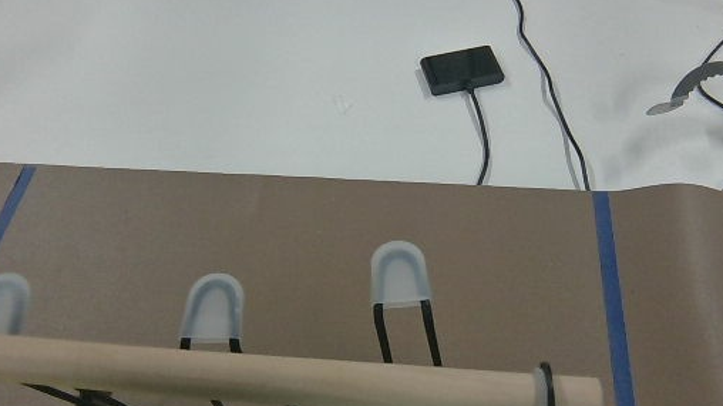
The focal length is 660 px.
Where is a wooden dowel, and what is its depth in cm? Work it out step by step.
Pixel: (264, 376)
Edge pixels: (234, 400), (237, 356)
Apparent span = sqrt((237 - 234)**2 + (400 - 356)**2) = 44 px
True span ~ 1.3 cm
Distance = focal length * true span / apparent span = 660 * 1.3 / 44 = 19.5 cm
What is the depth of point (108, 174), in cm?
47.1
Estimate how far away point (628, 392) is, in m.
0.365
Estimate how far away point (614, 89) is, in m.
0.646
